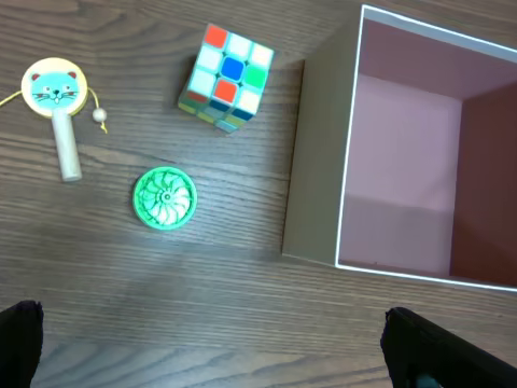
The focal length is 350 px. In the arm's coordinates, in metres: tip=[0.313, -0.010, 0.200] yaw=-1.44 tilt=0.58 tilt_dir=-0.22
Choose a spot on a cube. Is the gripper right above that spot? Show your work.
Cube: pixel (221, 95)
Going straight down, the gripper lands at: (159, 255)
Error right in the picture ≈ 0.040 m
Error up in the picture ≈ 0.123 m
Picture right, in the arm's axes = (cos(yaw), sin(yaw)) = (cos(-1.44), sin(-1.44)) = (0.130, -0.991)
Picture up, in the arm's axes = (-sin(yaw), cos(yaw)) = (0.991, 0.130)
Move = error right * picture right + error up * picture up = 0.040 * (0.130, -0.991) + 0.123 * (0.991, 0.130) = (0.127, -0.024) m
Goal = tip + move = (0.313, -0.010) + (0.127, -0.024) = (0.440, -0.034) m
Length of the move = sqrt(0.127^2 + (-0.024)^2) = 0.129 m
Lined up (within 0.02 m)? 0.129 >= 0.02, so no
